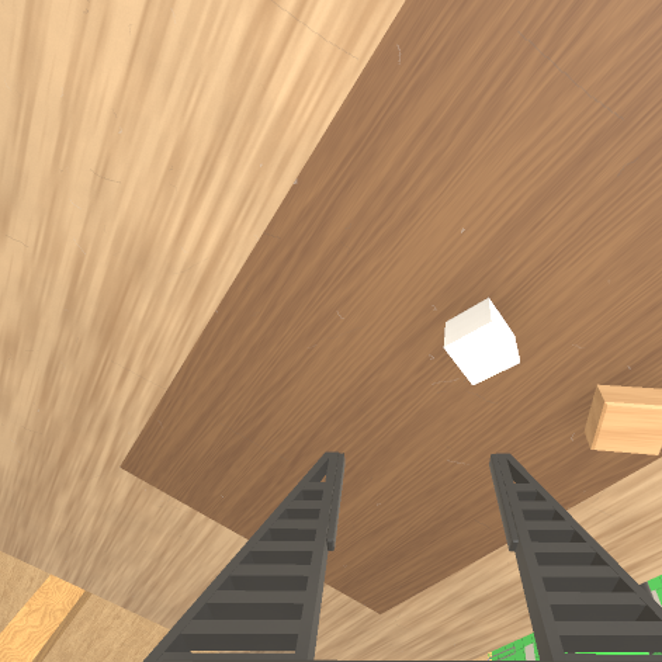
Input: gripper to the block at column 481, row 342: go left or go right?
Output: right
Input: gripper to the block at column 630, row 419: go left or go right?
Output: right
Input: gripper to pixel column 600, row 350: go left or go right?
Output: right
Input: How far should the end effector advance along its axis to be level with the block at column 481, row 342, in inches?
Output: 3.3 in
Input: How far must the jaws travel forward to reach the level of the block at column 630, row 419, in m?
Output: 0.079 m
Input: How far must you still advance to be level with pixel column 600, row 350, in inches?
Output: 4.0 in
